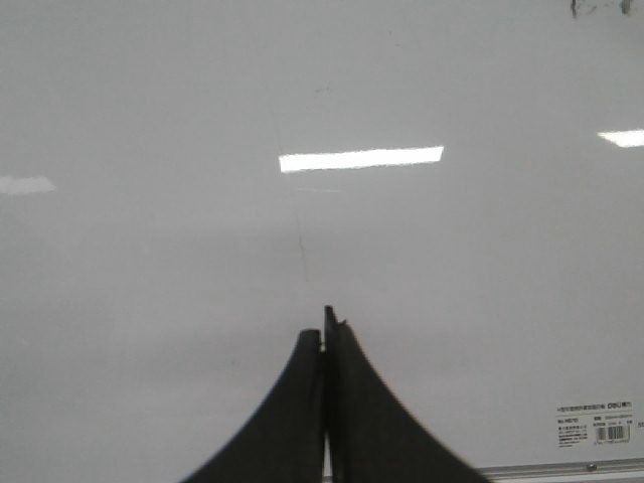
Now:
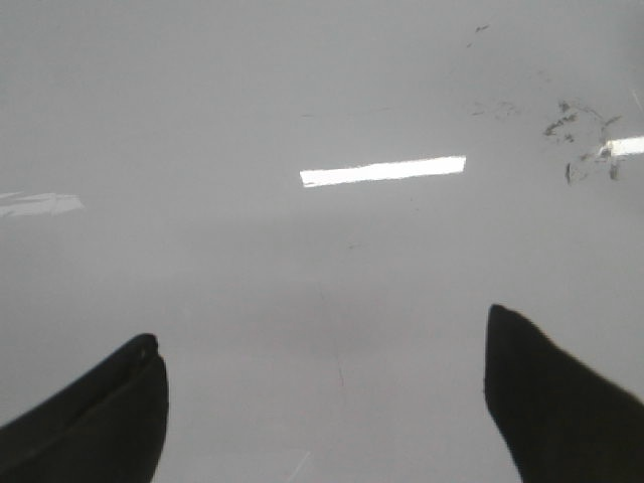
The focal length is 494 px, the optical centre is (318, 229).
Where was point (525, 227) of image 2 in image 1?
[523, 71]
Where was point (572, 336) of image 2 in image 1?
[572, 201]
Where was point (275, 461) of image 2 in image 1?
[221, 350]
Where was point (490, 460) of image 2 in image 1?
[474, 349]
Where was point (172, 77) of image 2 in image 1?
out of view
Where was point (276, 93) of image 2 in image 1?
out of view
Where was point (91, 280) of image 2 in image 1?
out of view
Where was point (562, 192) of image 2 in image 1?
[566, 29]
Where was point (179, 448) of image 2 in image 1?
[105, 334]
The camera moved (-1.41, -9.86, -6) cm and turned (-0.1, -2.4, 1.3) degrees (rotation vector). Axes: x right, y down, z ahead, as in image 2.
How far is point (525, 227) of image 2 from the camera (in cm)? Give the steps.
Match in image 1: (523, 71)
Lens distortion: small
Without the rotation = (523, 71) rotated by (0.1, 2.4, -1.3) degrees = (544, 62)
Disparity in y = 62 − 227 = -165 px
Pixels from centre = 62 − 229 = -167 px
Depth = (focal length × move down − pixels from centre × move ahead) ÷ disparity = (494 × (-9.86) − (-167) × (-6)) ÷ (-165) = (-4870.84 − 1002) ÷ (-165) = -5872.84 ÷ (-165) = 35.6 cm
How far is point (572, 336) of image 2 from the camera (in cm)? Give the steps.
Match in image 1: (572, 201)
Lens distortion: small
Without the rotation = (572, 201) rotated by (0.1, 2.4, -1.3) degrees = (598, 193)
Disparity in y = 193 − 336 = -143 px
Pixels from centre = 193 − 229 = -36 px
Depth = (focal length × move down − pixels from centre × move ahead) ÷ disparity = (494 × (-9.86) − (-36) × (-6)) ÷ (-143) = (-4870.84 − 216) ÷ (-143) = -5086.84 ÷ (-143) = 35.6 cm
